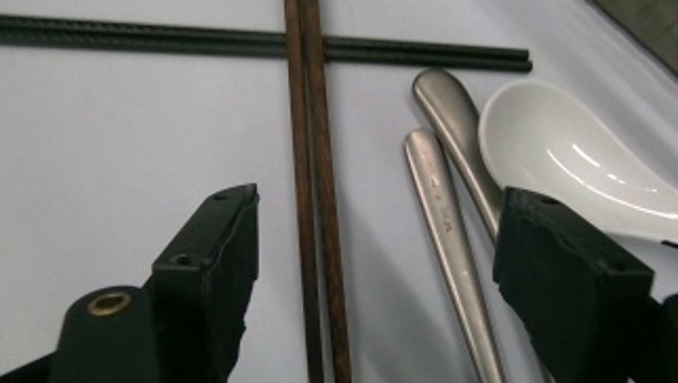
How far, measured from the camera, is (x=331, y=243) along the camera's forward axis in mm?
151

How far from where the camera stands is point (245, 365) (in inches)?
5.62

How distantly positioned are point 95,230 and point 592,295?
152 mm

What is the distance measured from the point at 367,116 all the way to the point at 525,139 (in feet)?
0.178

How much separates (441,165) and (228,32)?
9.7cm

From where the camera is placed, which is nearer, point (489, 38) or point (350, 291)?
point (350, 291)

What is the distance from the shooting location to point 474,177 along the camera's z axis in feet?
0.501

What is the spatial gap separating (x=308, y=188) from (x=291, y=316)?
4.3cm

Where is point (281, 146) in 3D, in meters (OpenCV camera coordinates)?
(-0.021, -0.016, 0.165)

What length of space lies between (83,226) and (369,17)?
5.18 inches

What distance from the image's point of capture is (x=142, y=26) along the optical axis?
0.180 metres

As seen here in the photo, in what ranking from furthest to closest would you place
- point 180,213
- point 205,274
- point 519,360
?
point 180,213 → point 519,360 → point 205,274

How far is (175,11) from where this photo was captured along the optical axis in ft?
0.605

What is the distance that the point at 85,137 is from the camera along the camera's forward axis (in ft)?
0.555

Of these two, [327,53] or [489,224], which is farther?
[327,53]

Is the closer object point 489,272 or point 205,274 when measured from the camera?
point 205,274

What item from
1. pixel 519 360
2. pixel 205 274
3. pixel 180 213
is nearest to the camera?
pixel 205 274

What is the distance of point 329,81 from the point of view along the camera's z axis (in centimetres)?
17.2

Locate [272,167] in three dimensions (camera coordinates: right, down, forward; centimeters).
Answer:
(-2.4, -0.9, 16.2)

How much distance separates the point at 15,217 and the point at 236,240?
125 mm

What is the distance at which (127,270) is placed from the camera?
153 mm

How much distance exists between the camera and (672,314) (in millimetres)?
63

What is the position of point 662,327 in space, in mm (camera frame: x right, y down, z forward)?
(45, 19, 64)
